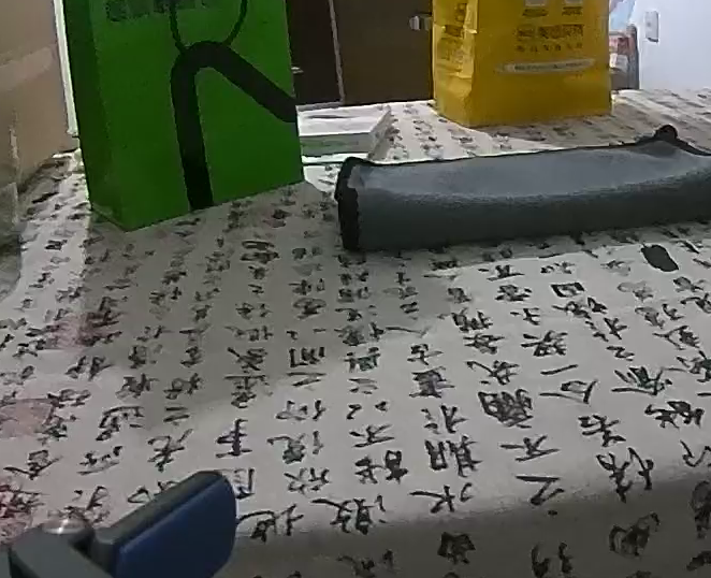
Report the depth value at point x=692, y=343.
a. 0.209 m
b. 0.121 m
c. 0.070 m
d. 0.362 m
d
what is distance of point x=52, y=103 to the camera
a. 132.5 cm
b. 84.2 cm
b
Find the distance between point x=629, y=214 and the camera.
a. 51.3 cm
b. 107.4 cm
a
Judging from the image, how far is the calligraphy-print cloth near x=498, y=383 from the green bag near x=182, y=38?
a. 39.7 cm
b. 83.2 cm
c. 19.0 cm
a
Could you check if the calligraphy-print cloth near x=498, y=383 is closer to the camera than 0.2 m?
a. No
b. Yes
a
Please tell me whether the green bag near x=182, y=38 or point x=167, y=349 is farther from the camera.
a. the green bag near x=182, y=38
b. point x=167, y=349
a
